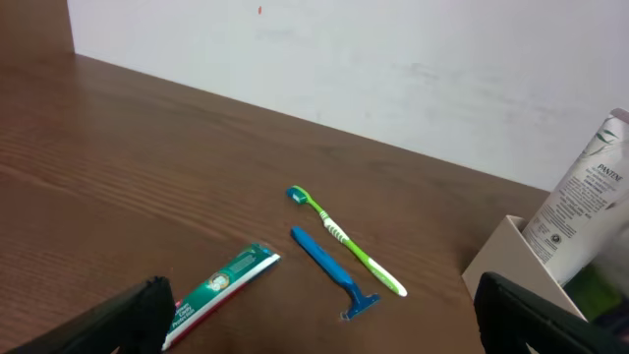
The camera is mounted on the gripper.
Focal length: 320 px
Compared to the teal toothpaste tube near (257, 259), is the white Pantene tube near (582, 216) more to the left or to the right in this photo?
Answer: right
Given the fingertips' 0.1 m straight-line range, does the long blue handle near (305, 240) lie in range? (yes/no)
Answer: No.
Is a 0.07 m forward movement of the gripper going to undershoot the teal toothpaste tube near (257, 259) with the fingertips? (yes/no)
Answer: Yes.
